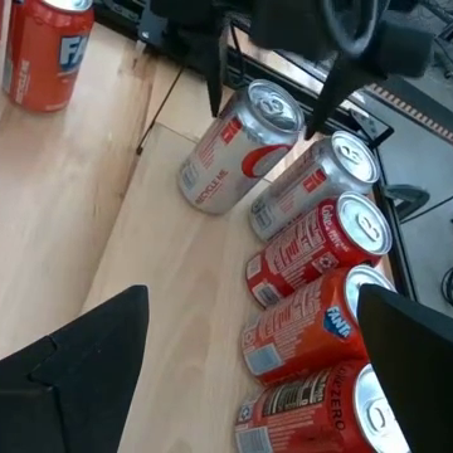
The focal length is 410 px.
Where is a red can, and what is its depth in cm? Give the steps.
Pixel: (50, 23)
Edges: (6, 49), (81, 57)
Apparent size = √((81 - 6)² + (57 - 49)²) = 75 px
True size ≈ 6.5 cm
Distance = focal length · true size / apparent size = 410 · 6.5 / 75 = 35.5 cm
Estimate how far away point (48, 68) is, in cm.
36.4
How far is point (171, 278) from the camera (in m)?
0.34
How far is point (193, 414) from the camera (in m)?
0.30
